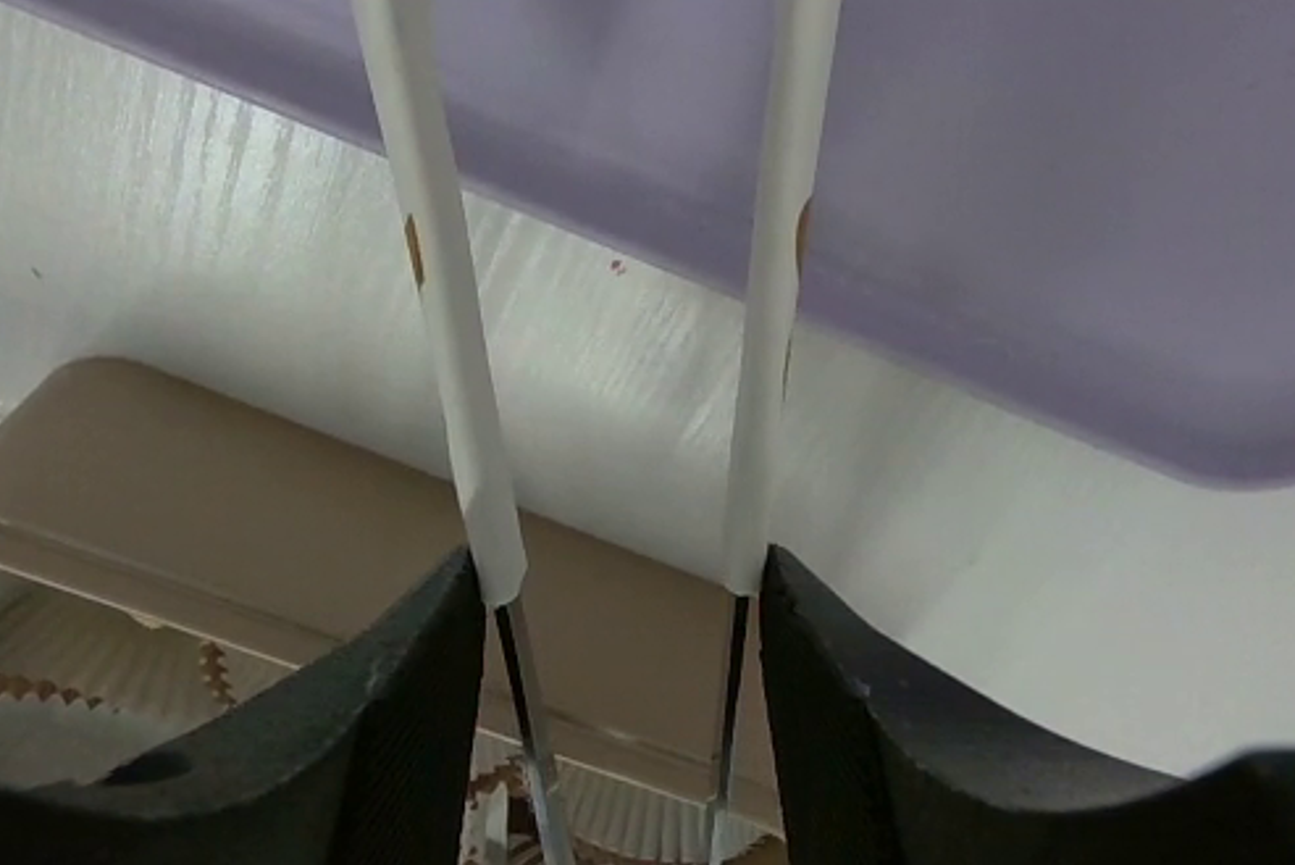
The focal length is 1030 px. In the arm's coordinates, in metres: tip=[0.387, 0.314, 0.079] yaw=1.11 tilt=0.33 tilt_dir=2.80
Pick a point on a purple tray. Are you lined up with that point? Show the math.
Purple tray: at (1146, 185)
Where the gripper would land: (634, 358)
Offset right in the image ≈ 0.090 m
Offset up in the image ≈ 0.038 m
Image right, in the arm's axes = (cos(yaw), sin(yaw)) = (cos(1.11), sin(1.11)) = (0.445, 0.896)
Image up, in the arm's axes = (-sin(yaw), cos(yaw)) = (-0.896, 0.445)
Move = offset right × image right + offset up × image up = 0.090 × (0.445, 0.896) + 0.038 × (-0.896, 0.445) = (0.006, 0.098) m
New position = tip + move = (0.387, 0.314) + (0.006, 0.098) = (0.393, 0.412) m
Distance to move = √(0.006² + 0.098²) = 0.098 m
Lined up (within 0.02 m)? 0.098 ≥ 0.02, so no
